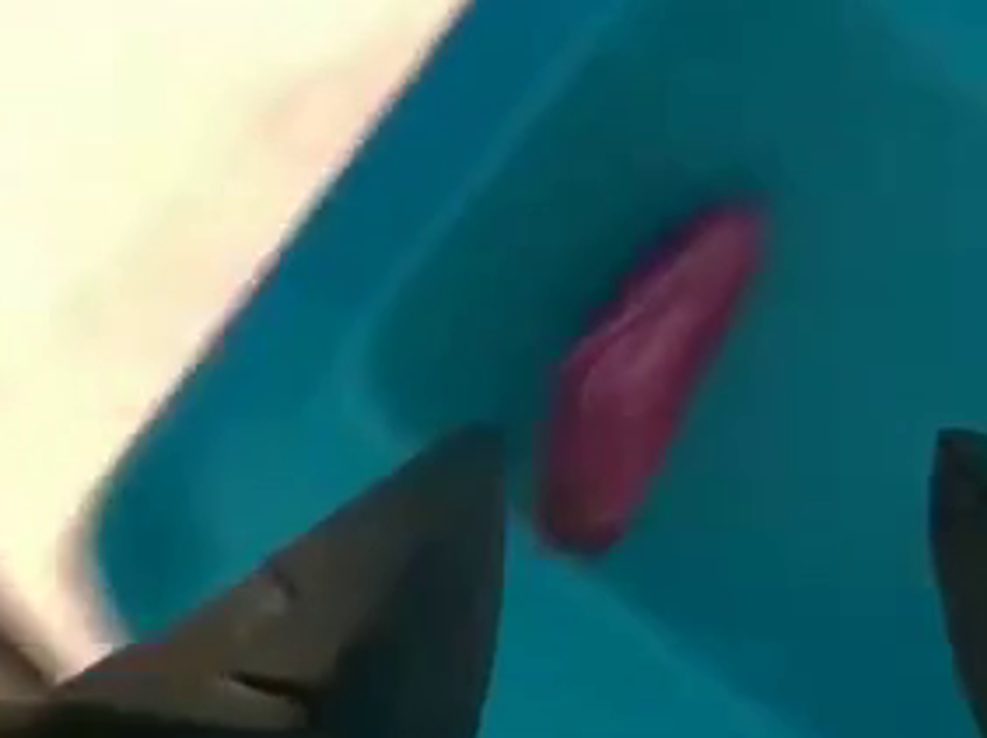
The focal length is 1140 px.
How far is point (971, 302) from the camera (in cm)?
18.1
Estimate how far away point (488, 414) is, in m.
0.194
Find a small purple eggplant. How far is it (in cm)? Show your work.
Position in the image: (635, 369)
Opposite edges: (550, 537), (712, 212)
Size in pixels = sqrt((712 - 550)^2 + (537 - 212)^2) = 363 px
True size ≈ 6.0 cm
Distance = focal length * true size / size in pixels = 1140 * 6.0 / 363 = 18.8 cm
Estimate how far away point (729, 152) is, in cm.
17.8
